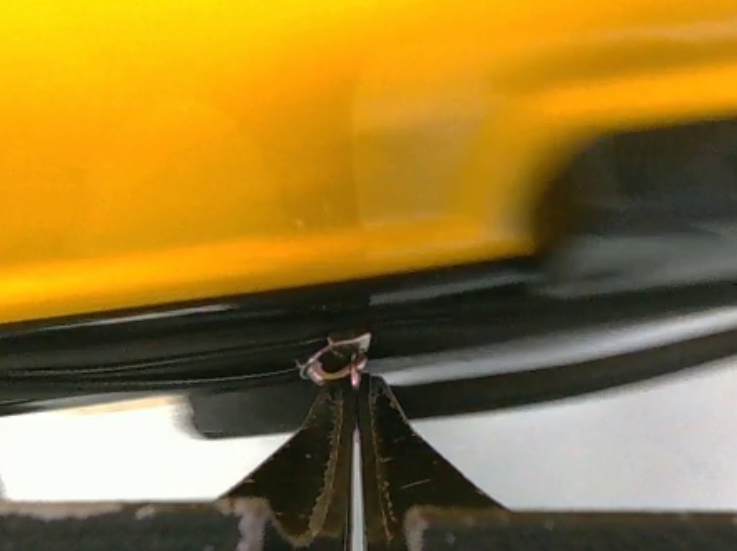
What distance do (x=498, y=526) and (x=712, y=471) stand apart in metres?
0.270

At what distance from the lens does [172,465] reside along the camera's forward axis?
251 millimetres

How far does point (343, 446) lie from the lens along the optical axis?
0.100m

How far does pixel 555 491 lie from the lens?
25.2 centimetres

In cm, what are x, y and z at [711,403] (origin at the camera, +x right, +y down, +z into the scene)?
(14.2, 5.3, 26.6)

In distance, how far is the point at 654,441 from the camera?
10.25 inches

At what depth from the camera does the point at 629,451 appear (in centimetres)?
25.9

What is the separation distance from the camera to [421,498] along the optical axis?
3.14 inches

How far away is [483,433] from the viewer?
253 millimetres

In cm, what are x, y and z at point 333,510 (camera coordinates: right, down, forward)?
(-0.4, 2.8, 7.6)

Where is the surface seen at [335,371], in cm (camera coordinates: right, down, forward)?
(-0.7, 2.1, 14.2)

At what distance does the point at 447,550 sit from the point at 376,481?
0.056 m

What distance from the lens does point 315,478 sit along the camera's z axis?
8.7cm

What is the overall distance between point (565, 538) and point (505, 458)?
233mm

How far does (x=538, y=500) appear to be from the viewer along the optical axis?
25.1cm
